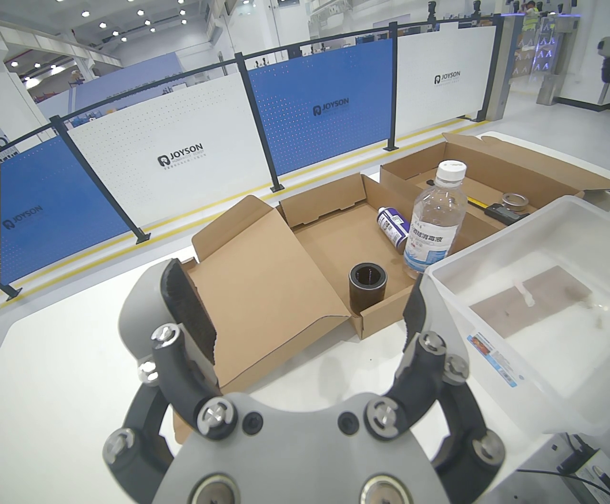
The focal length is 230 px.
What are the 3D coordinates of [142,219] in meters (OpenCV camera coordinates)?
(-1.589, -0.429, 2.235)

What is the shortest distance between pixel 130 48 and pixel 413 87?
3400 millimetres

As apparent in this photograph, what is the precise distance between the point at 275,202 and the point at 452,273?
83.21 inches

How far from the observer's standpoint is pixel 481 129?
8.569 ft

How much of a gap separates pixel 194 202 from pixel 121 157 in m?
0.694

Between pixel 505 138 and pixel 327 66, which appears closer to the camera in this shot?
pixel 505 138

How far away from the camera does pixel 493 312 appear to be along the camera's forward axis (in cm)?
31.2

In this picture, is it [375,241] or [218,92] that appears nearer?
[375,241]

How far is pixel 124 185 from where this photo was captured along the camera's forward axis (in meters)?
1.999

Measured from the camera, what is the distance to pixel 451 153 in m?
0.571

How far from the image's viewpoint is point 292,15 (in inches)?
87.04

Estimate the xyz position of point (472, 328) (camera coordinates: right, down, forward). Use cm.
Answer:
(18.2, 7.0, 23.6)

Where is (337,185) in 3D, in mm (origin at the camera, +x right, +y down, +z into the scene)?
(84, -175, 516)

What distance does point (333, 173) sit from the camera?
245.7 centimetres

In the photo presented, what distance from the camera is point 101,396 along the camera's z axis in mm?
333

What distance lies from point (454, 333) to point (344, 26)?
11.865 ft

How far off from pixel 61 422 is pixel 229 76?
7.621 feet

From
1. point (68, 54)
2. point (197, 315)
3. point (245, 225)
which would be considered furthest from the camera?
point (68, 54)

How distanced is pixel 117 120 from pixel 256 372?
2.368 m

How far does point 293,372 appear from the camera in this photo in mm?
311

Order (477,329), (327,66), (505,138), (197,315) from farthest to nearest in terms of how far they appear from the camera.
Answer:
(327,66), (505,138), (477,329), (197,315)

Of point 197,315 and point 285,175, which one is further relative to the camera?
point 285,175

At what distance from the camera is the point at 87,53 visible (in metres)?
2.389
